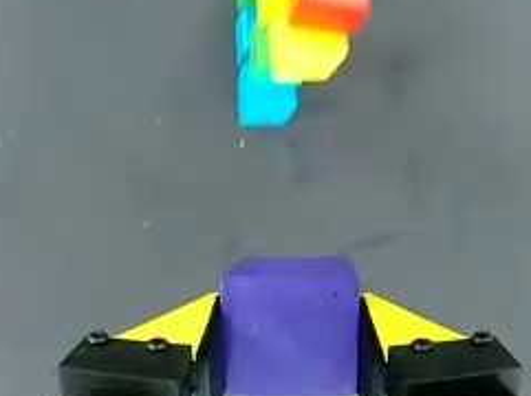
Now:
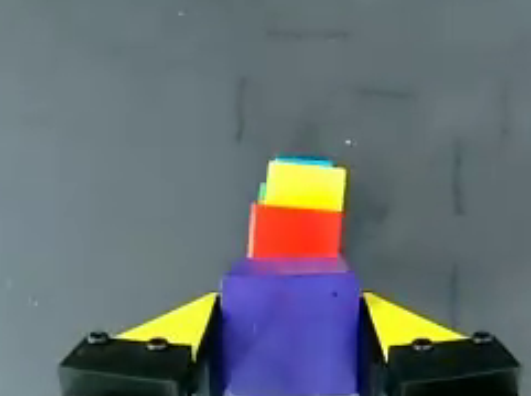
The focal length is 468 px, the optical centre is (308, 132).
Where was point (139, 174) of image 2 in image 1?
out of view
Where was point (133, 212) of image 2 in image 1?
[109, 29]
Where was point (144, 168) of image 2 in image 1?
out of view
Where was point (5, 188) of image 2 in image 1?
out of view
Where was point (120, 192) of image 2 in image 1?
[96, 15]
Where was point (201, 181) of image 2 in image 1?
out of view
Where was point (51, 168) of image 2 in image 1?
[26, 7]
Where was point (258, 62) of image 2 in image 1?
out of view
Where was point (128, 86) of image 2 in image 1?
out of view
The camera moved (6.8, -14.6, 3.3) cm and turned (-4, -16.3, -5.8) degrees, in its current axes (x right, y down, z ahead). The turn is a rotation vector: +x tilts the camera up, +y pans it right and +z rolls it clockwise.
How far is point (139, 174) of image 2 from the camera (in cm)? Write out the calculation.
Match in image 1: out of view, so can't triangulate
Depth ≈ 27.3 cm
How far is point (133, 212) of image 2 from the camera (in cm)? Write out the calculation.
Match in image 1: (109, 29)
Lens distortion: too large to triangulate
Depth ≈ 26.9 cm
